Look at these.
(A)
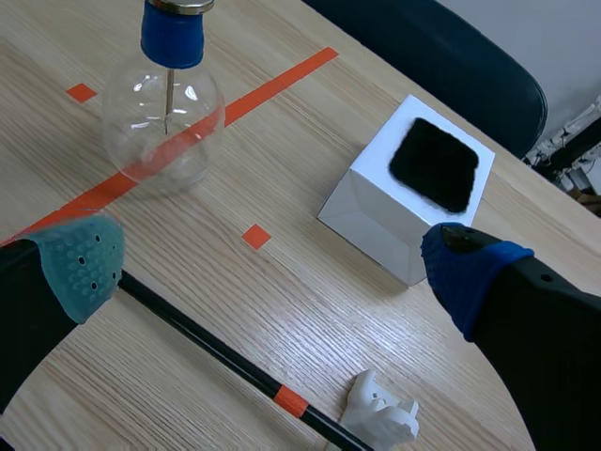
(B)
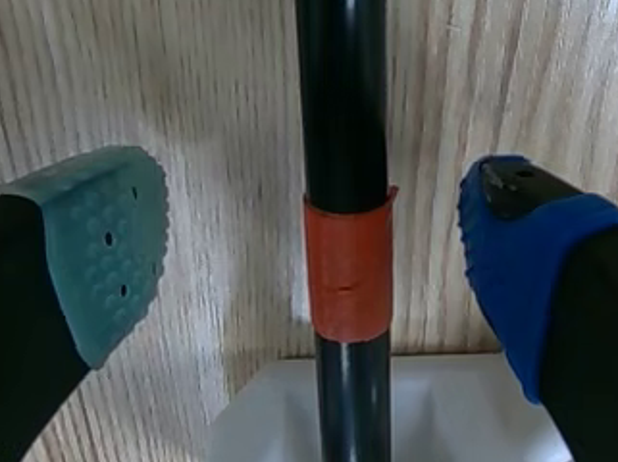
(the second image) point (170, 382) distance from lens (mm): 162
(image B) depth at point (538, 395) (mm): 111
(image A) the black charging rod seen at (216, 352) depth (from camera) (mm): 245
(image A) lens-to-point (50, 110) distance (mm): 321
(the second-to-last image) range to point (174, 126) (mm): 262
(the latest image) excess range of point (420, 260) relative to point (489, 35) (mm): 28
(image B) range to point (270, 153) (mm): 131
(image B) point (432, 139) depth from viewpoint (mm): 127
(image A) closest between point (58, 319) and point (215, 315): point (58, 319)
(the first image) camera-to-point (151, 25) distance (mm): 222
